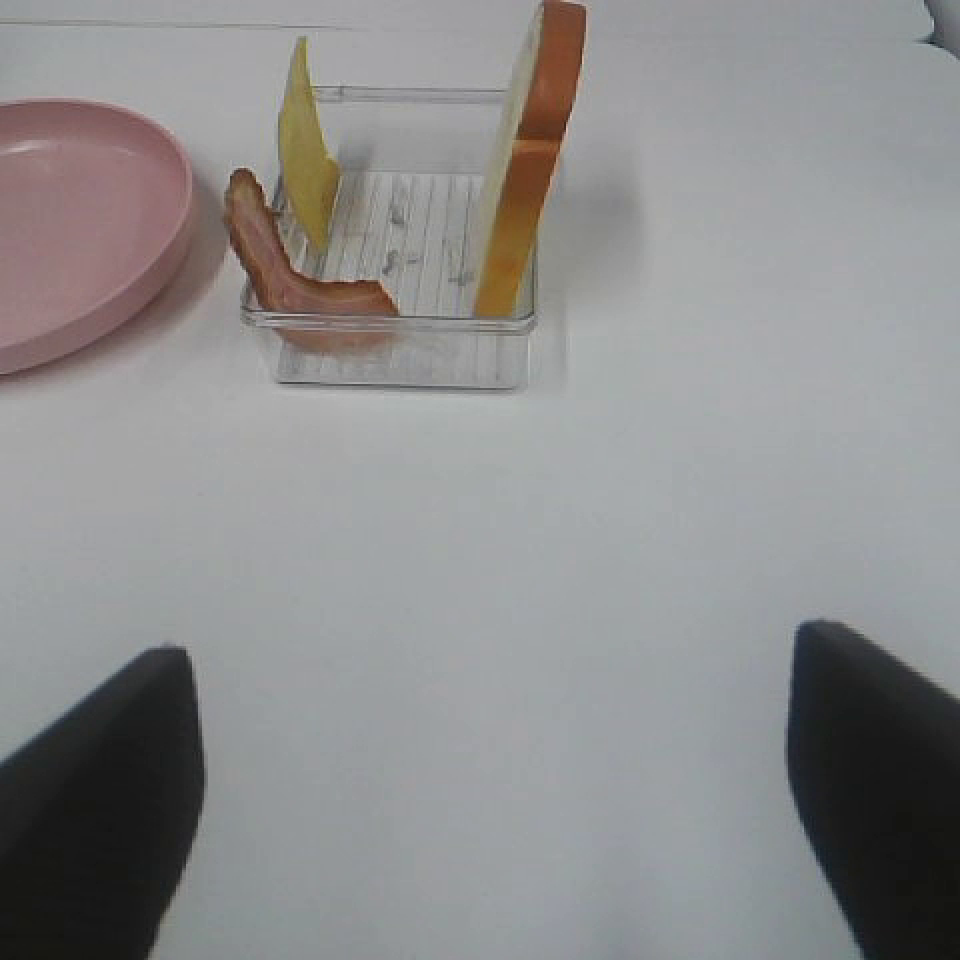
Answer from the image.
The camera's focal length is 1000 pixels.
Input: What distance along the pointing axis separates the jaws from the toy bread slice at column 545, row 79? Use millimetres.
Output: 332
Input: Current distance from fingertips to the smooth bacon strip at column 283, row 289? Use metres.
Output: 0.356
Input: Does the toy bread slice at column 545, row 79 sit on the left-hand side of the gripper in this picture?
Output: no
